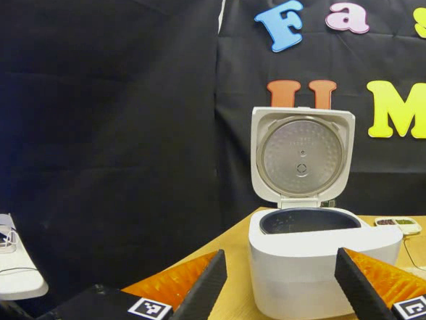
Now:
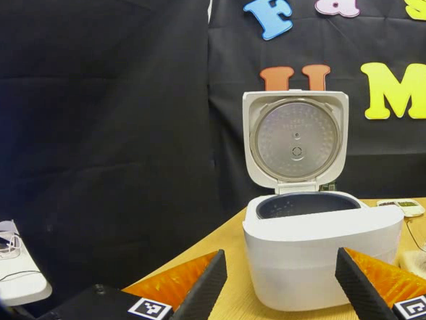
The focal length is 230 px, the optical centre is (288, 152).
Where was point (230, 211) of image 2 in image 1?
[230, 220]
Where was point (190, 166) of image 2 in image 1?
[193, 174]
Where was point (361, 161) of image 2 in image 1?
[362, 178]
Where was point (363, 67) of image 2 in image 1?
[369, 85]
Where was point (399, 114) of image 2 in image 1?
[402, 133]
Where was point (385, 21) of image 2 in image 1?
[394, 38]
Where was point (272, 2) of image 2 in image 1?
[283, 14]
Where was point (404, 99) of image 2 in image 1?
[408, 118]
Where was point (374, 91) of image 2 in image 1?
[378, 109]
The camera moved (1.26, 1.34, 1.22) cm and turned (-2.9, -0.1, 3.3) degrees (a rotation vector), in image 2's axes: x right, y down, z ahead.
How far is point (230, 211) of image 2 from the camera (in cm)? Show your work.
In image 1: (230, 220)
Lens distortion: too large to triangulate
Depth by eye ≈ 103.7 cm
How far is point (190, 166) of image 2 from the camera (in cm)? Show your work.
In image 1: (193, 174)
Lens distortion: too large to triangulate
Depth by eye ≈ 89.6 cm
